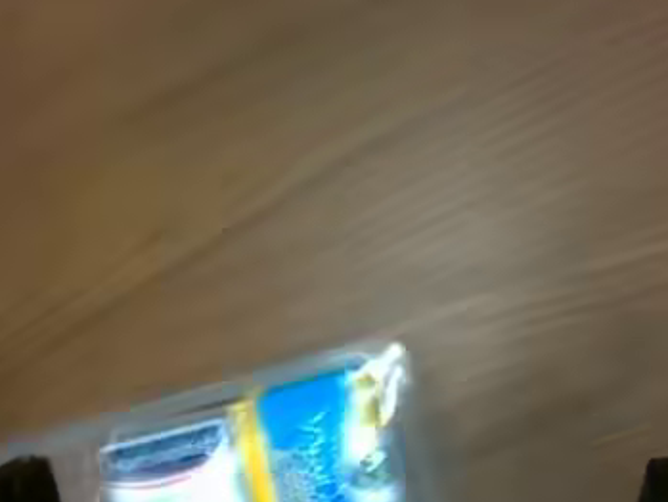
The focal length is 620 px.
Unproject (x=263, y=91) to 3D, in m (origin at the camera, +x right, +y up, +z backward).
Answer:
(-0.048, 0.108, -0.423)

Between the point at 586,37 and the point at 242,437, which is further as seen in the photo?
the point at 586,37

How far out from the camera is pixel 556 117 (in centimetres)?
37.7

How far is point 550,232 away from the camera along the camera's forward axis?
0.37m

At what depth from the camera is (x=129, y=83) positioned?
0.45 metres

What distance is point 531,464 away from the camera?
0.35 m

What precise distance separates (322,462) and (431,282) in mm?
123

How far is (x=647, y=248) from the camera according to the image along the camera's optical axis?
0.35 metres

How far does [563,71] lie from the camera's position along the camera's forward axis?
0.38 meters

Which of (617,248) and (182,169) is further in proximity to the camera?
(182,169)

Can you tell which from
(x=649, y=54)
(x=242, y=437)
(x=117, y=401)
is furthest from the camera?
(x=117, y=401)

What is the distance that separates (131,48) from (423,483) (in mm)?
356

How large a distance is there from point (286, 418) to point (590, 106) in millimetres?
258

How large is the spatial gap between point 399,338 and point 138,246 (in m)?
0.19

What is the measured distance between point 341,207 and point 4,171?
0.26 metres

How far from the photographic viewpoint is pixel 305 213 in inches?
15.82

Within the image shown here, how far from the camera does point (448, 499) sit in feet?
1.16

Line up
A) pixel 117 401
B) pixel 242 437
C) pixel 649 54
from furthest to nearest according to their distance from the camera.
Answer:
pixel 117 401, pixel 649 54, pixel 242 437

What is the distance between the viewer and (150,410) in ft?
1.32

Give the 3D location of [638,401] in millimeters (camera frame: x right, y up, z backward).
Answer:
(170, -84, -342)

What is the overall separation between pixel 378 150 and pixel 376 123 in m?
0.02

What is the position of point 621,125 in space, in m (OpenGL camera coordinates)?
(0.171, 0.075, -0.368)
